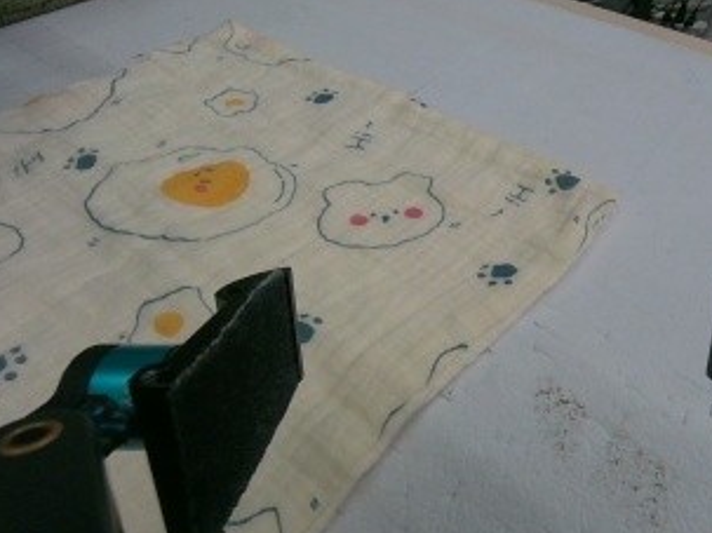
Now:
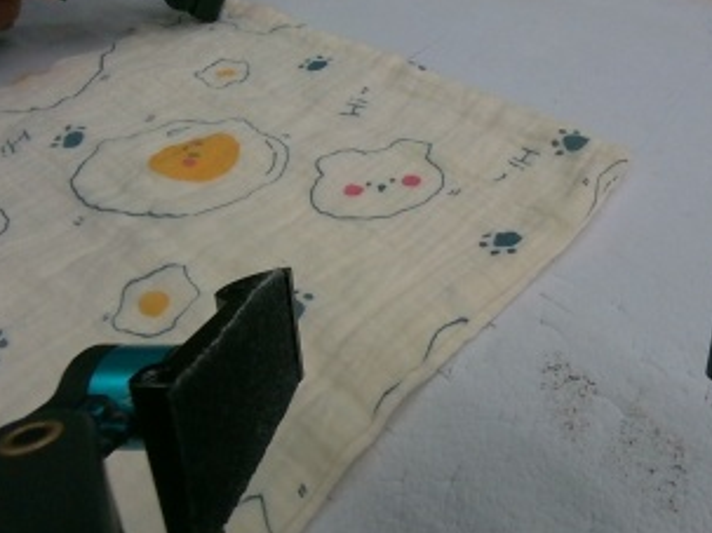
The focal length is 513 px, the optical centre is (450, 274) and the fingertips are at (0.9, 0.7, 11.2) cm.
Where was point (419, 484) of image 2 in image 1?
[422, 499]
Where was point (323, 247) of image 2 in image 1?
[330, 274]
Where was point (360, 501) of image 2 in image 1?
[368, 514]
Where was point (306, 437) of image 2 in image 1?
[318, 454]
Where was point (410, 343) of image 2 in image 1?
[413, 367]
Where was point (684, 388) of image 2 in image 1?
[665, 413]
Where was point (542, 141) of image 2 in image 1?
[536, 179]
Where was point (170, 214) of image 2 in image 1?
[183, 238]
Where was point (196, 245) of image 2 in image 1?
[209, 268]
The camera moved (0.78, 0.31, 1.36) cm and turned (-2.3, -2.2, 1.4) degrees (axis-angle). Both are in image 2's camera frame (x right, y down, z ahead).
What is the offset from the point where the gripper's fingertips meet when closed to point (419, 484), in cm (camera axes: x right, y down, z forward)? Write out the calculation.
In image 1: (422, 499)
Lens distortion: small
Without the rotation = (422, 499) rotated by (2.3, 2.2, -1.4) degrees = (447, 475)
Shift in x = 447 - 419 = 28 px
Pixels from centre = 447 - 450 = -3 px
Depth = (focal length × move right - pixels from centre × move ahead) / shift = (513 × 0.78 - (-3) × 1.36) / 28 = (400.14 - (-4.08)) / 28 = 404.22 / 28 = 14.4 cm
Right of the camera = (x - centre x) × depth / focal length = (419 - 450) × 14.4 / 513 = -0.9 cm
Down from the camera = (y - centre y) × depth / focal length = (484 - 274) × 14.4 / 513 = 5.9 cm
Offset = (right, down, depth) - fingertips = (-0.9, 5.9, 14.4) - (0.9, 0.7, 11.2) = (-1.8, 5.2, 3.2) cm
Between the fingers? no
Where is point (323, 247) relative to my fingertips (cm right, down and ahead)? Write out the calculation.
In image 1: (330, 274)
Lens distortion: small
Without the rotation = (330, 274) rotated by (2.3, 2.2, -1.4) degrees = (350, 256)
Shift in x = 350 - 323 = 27 px
Pixels from centre = 350 - 450 = -100 px
Depth = (focal length × move right - pixels from centre × move ahead) / shift = (513 × 0.78 - (-100) × 1.36) / 27 = (400.14 - (-136)) / 27 = 536.14 / 27 = 19.9 cm
Right of the camera = (x - centre x) × depth / focal length = (323 - 450) × 19.9 / 513 = -4.9 cm
Down from the camera = (y - centre y) × depth / focal length = (247 - 274) × 19.9 / 513 = -1.0 cm
Offset = (right, down, depth) - fingertips = (-4.9, -1.0, 19.9) - (0.9, 0.7, 11.2) = (-5.8, -1.7, 8.7) cm
Between the fingers? no
